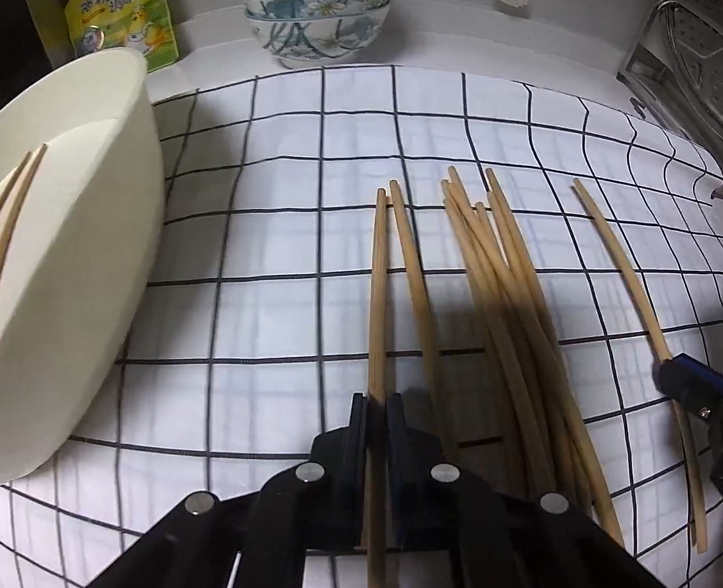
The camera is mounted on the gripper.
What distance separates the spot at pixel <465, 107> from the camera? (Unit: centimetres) Approximately 20.6 centimetres.
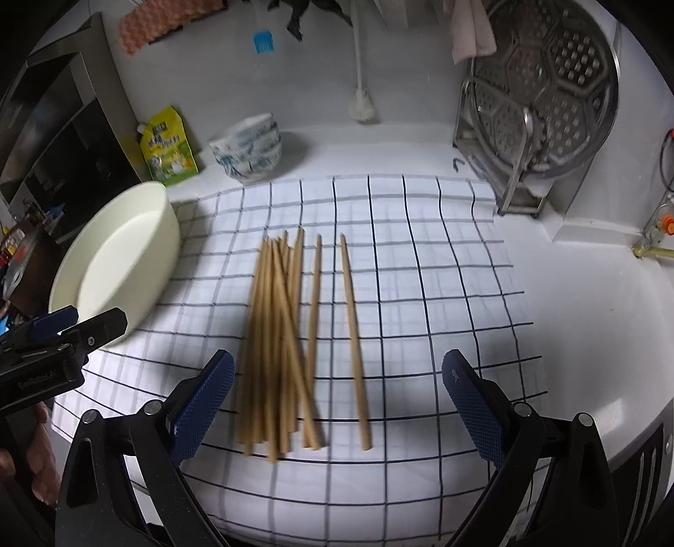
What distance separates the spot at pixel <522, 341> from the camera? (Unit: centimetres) Approximately 21.4 centimetres.
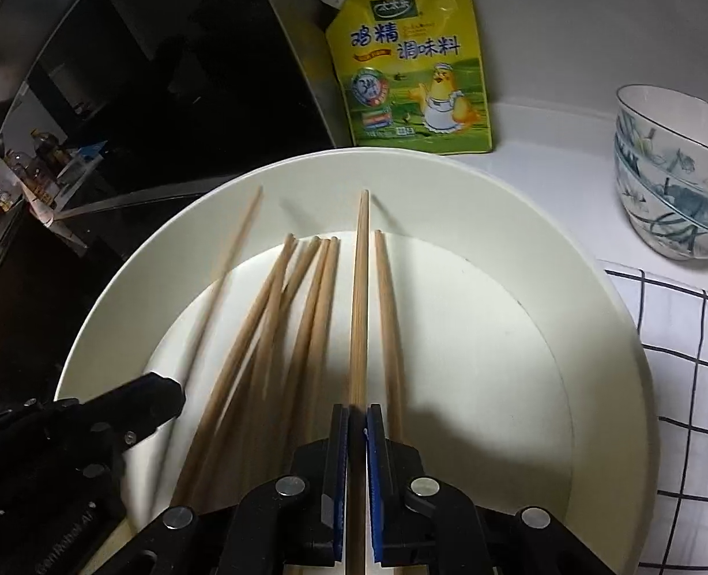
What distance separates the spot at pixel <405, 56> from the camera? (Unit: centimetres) Approximately 24.8 centimetres.
